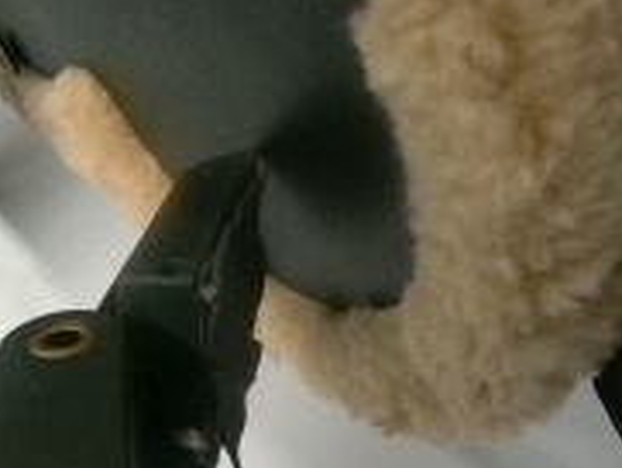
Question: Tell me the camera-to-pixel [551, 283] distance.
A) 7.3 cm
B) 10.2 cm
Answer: A)

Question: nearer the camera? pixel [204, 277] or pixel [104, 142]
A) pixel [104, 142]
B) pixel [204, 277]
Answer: B)

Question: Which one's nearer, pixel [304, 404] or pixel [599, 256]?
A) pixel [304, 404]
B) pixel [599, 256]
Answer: B)

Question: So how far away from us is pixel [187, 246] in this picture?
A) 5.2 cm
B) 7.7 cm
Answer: B)

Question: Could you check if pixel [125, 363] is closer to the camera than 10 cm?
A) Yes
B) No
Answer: A)

